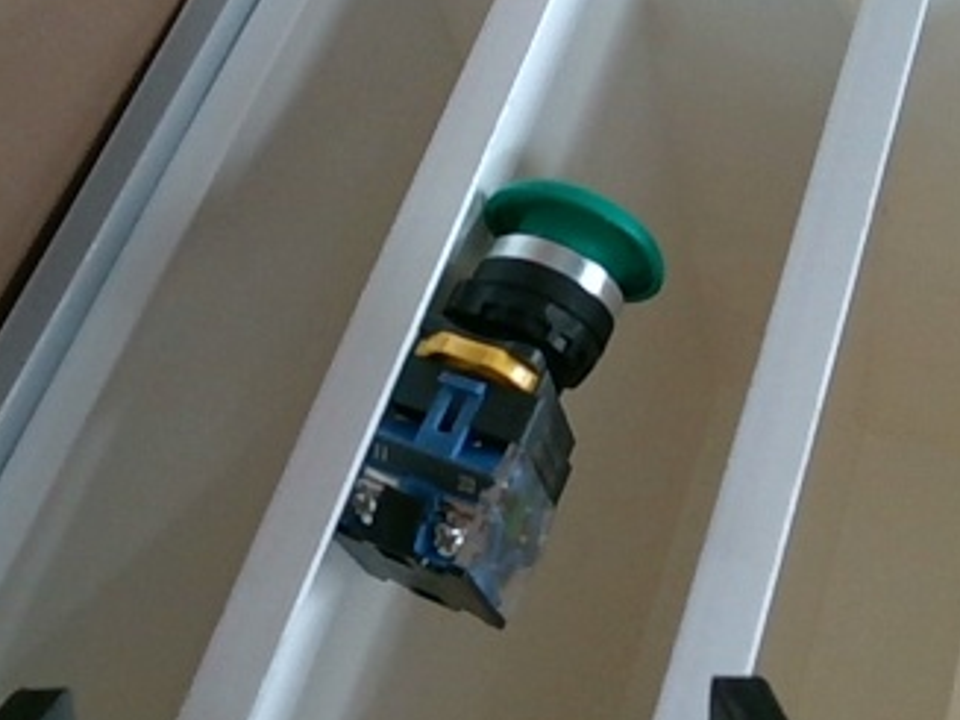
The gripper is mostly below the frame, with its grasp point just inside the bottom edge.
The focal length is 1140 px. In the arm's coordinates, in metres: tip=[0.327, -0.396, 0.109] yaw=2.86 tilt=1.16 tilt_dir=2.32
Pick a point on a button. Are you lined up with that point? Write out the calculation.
Button: at (503, 418)
Where the gripper would land if lowered vertically: (244, 648)
Offset right in the image ≈ 0.048 m
Offset up in the image ≈ 0.016 m
Image right, in the arm's axes = (cos(yaw), sin(yaw)) = (cos(2.86), sin(2.86)) = (-0.961, 0.278)
Image up, in the arm's axes = (-sin(yaw), cos(yaw)) = (-0.278, -0.961)
Move = offset right × image right + offset up × image up = 0.048 × (-0.961, 0.278) + 0.016 × (-0.278, -0.961) = (-0.051, -0.002) m
Goal = tip + move = (0.327, -0.396) + (-0.051, -0.002) = (0.276, -0.398) m
Length of the move = √((-0.051)² + (-0.002)²) = 0.051 m
Lined up (within 0.02 m)? 0.051 ≥ 0.02, so no
